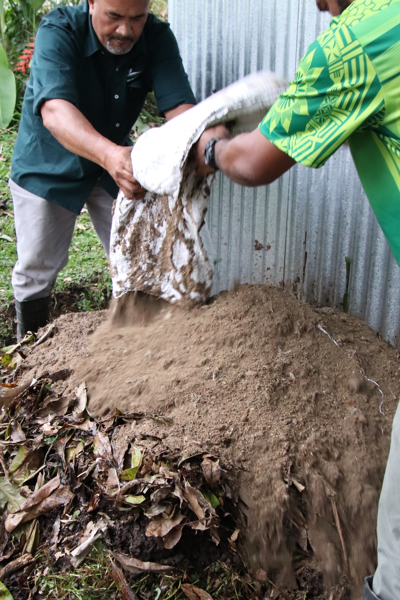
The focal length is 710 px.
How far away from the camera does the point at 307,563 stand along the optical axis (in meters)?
2.41

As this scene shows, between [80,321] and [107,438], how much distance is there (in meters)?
1.08

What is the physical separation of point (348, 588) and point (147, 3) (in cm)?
276

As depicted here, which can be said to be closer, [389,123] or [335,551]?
[389,123]

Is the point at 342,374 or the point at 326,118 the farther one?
the point at 342,374

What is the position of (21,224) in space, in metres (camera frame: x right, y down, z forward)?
(-1.01, -0.43, 4.00)

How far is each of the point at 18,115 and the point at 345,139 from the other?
23.9 ft

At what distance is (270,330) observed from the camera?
279 cm

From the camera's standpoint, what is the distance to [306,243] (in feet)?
12.0

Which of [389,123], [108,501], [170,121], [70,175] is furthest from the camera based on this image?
[70,175]

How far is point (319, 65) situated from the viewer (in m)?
1.80

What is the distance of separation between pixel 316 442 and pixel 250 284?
100 centimetres

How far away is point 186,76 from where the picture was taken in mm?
3798

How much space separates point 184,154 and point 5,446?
1346mm

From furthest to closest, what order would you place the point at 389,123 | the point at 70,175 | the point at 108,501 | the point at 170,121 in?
the point at 70,175 → the point at 170,121 → the point at 108,501 → the point at 389,123

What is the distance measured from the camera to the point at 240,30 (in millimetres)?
3852

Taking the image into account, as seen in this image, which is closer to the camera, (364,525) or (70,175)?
(364,525)

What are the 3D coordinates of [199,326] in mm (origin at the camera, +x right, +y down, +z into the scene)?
(-1, 107, 2883)

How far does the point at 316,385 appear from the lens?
2.68 meters

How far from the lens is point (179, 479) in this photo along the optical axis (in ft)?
7.65

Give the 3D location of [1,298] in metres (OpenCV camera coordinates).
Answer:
(-1.43, -0.01, 5.05)

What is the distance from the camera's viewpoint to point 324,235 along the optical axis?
11.6ft

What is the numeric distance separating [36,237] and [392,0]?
263 centimetres
